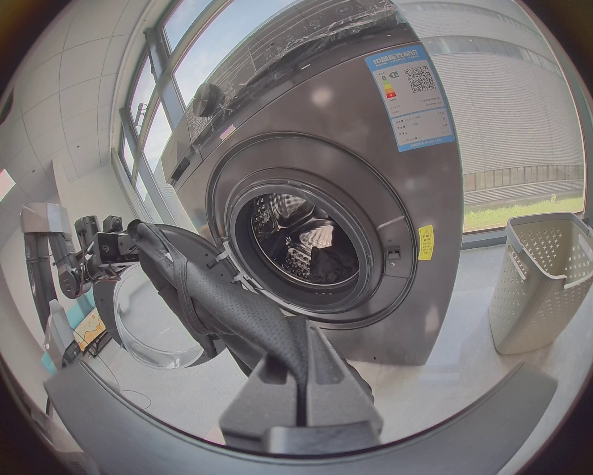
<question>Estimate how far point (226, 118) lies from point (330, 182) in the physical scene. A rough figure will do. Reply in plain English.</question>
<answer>A straight line from point (330, 182) to point (226, 118) would be 184 mm long.</answer>
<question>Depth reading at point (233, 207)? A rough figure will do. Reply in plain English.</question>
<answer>The estimated depth of point (233, 207) from the camera is 308 mm.</answer>
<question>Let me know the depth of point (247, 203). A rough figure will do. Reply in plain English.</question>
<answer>The picture puts point (247, 203) at a depth of 296 mm.</answer>
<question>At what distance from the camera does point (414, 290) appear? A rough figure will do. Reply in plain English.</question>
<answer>Point (414, 290) sits 220 mm from the camera.</answer>
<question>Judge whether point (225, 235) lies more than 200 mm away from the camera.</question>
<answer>yep</answer>
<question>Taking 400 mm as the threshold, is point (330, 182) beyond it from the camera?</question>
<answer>nope</answer>
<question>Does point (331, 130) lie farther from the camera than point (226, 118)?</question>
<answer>nope</answer>
